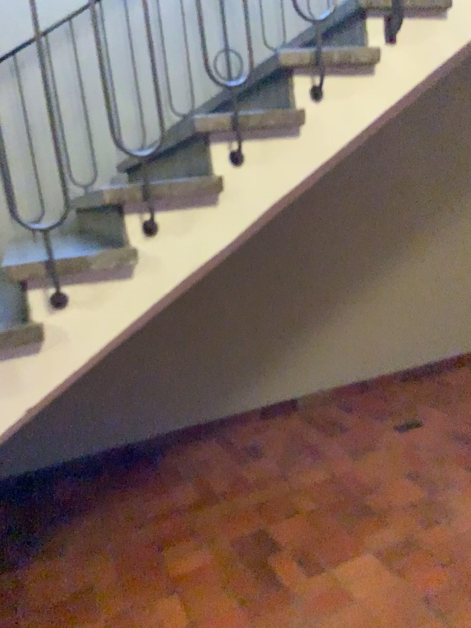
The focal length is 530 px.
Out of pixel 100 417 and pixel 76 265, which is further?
pixel 100 417

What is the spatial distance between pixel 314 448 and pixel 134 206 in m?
2.23

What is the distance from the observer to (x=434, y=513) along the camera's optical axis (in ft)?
8.26

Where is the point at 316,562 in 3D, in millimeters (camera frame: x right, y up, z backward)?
(354, -1097, -2275)

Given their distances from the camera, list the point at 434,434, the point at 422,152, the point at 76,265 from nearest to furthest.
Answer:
the point at 76,265
the point at 434,434
the point at 422,152

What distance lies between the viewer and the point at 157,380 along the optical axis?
344 cm

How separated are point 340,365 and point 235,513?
162cm

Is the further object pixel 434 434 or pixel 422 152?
pixel 422 152

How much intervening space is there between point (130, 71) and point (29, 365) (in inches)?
86.8

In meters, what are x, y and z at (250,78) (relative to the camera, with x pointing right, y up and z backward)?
(0.05, 0.76, -1.75)

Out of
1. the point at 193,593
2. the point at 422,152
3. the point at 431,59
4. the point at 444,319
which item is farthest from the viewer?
the point at 444,319

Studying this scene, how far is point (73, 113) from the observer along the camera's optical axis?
2.98 meters

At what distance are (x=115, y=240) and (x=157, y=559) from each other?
145 centimetres

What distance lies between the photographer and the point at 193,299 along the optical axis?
346 cm

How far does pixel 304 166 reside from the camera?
5.54 feet

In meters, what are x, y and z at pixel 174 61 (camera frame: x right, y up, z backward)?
(-0.35, 1.44, -3.10)

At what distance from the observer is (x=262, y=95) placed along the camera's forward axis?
1725mm

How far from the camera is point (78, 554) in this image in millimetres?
2506

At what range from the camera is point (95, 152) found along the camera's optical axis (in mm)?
3070

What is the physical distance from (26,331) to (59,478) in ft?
6.73

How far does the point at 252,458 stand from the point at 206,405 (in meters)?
0.56

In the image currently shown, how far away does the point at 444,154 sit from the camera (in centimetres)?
399

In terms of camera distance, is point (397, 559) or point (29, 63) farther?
point (29, 63)
